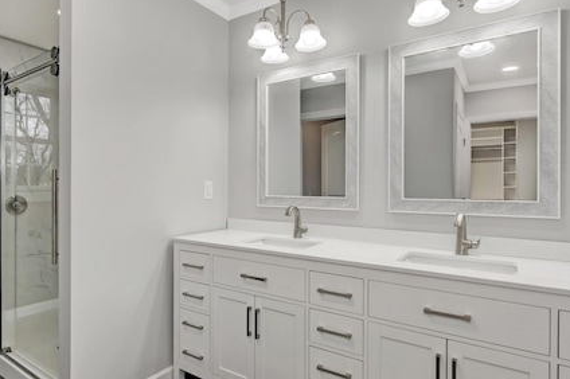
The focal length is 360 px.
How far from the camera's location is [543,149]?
5.76 feet

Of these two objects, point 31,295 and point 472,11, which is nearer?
point 472,11

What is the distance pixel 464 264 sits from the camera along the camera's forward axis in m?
1.83

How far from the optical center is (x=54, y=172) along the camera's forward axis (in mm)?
2127

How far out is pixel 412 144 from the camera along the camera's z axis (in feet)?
6.80

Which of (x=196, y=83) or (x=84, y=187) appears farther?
(x=196, y=83)

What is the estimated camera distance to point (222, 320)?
200cm

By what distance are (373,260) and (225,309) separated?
88 cm

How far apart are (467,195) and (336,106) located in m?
0.89

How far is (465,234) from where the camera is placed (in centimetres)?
188

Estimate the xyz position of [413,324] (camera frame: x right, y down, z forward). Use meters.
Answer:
(0.50, 0.54, 1.49)

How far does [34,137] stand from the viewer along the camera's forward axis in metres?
2.38

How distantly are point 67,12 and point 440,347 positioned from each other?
2.24 m

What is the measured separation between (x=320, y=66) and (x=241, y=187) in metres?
1.01

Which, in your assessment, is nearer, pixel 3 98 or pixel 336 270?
pixel 336 270

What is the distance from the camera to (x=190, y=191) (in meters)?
2.40

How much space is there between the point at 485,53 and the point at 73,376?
2588 millimetres

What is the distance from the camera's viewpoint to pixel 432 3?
1.70m

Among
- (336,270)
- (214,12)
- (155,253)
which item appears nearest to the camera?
(336,270)

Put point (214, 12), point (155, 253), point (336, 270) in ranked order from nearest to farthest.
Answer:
point (336, 270)
point (155, 253)
point (214, 12)

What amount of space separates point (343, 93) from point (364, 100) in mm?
143

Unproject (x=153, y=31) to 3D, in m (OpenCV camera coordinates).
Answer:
(-0.80, -0.95, 2.14)

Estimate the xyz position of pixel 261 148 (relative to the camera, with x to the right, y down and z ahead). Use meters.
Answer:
(-0.18, -0.29, 2.58)
